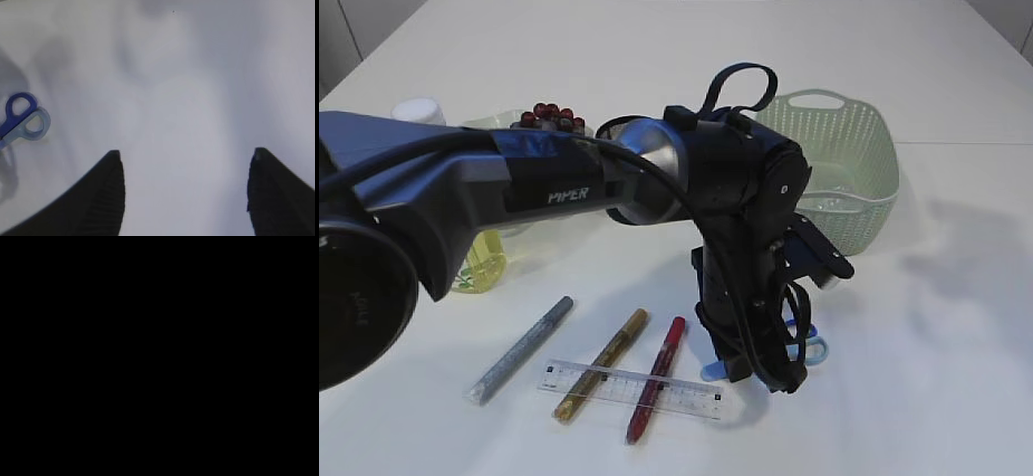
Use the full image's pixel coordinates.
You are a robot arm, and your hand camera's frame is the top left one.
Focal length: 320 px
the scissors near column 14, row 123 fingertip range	0.27 m
